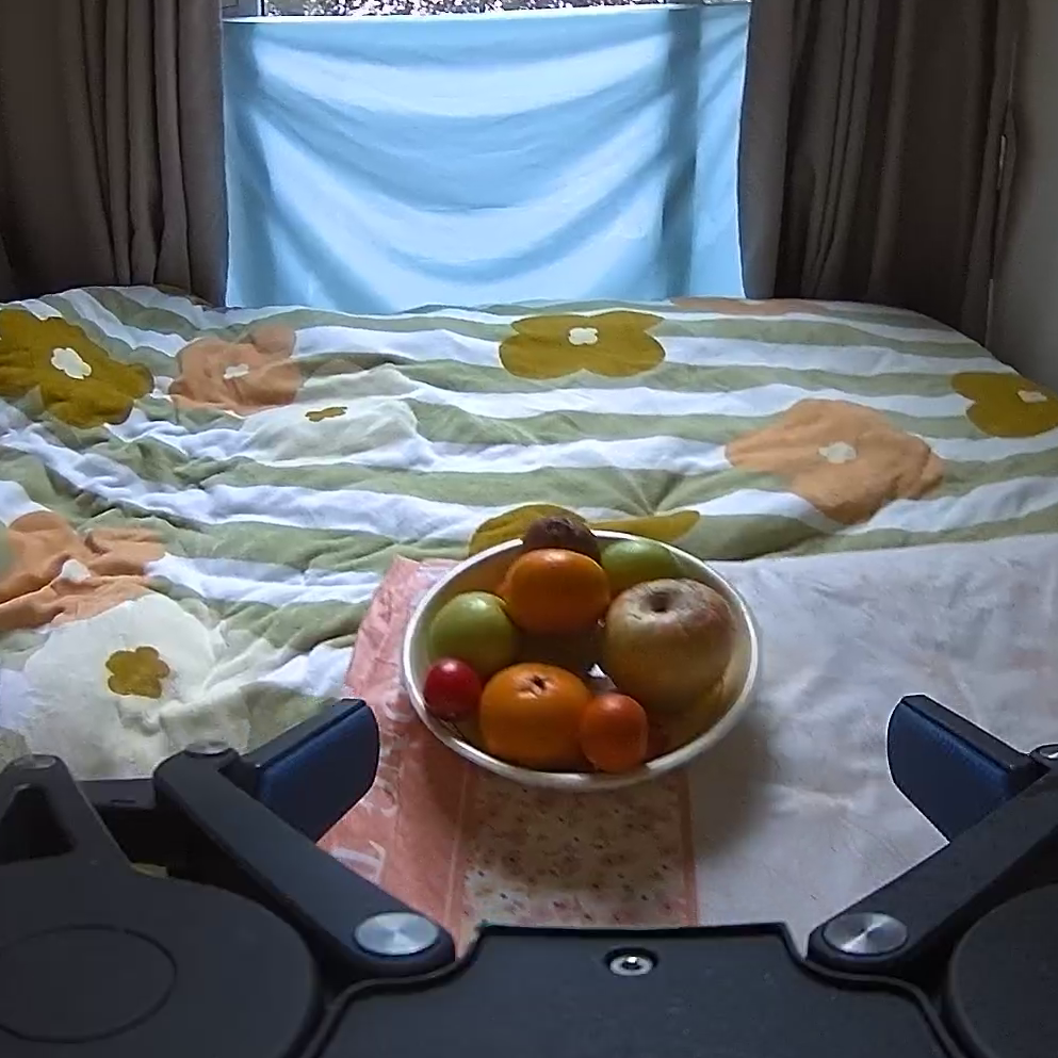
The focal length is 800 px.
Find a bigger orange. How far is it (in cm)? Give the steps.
Location: (555, 590)
Opposite edges: (499, 590), (609, 590)
Apparent span = 609 - 499 = 110 px
True span ≈ 6.1 cm
Depth = focal length · true span / apparent span = 800 · 6.1 / 110 = 44.4 cm
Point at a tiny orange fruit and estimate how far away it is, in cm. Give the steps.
Location: (615, 725)
Opposite edges: (614, 693), (614, 772)
Apparent span = 772 - 693 = 79 px
True span ≈ 3.9 cm
Depth = focal length · true span / apparent span = 800 · 3.9 / 79 = 39.5 cm
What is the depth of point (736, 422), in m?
1.121
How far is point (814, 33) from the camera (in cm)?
135.5
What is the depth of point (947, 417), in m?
1.167
